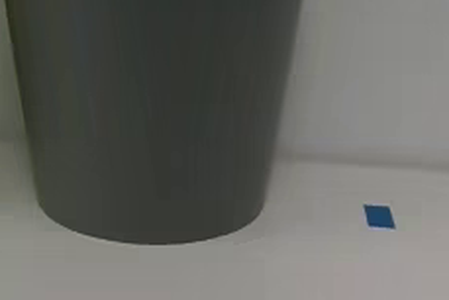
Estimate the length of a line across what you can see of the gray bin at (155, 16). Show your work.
Real span ≈ 16.4 cm
Edge pixels: (10, 21), (292, 48)
Apparent span = √((292 − 10)² + (48 − 21)²) = 283 px
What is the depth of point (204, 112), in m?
0.438
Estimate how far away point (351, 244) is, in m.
0.498
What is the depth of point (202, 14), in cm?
40.5
